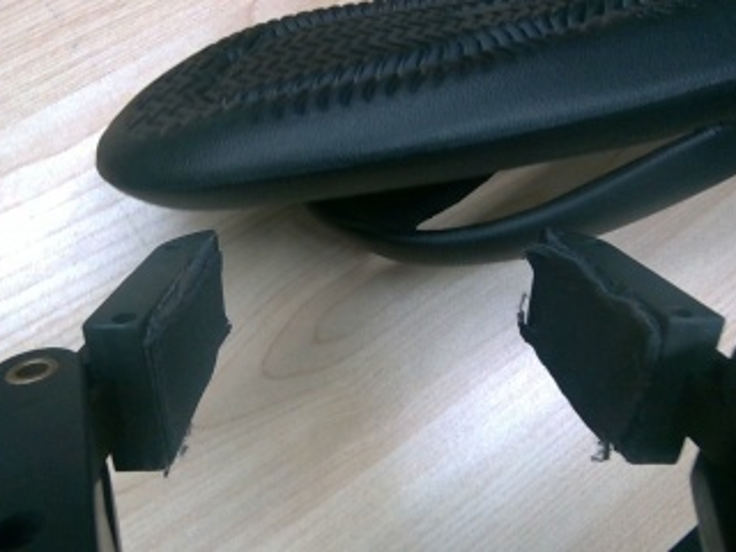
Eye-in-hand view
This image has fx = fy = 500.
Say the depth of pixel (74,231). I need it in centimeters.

That's 17.3 centimeters.

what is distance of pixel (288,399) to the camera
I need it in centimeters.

Depth: 17.0 centimeters.

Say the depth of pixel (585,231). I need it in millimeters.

I'd estimate 147 millimeters.

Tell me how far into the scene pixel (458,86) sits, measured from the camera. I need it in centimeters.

That's 10.9 centimeters.

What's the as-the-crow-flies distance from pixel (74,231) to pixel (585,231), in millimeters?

It's about 170 millimeters.

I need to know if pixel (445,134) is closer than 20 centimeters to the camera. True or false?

true

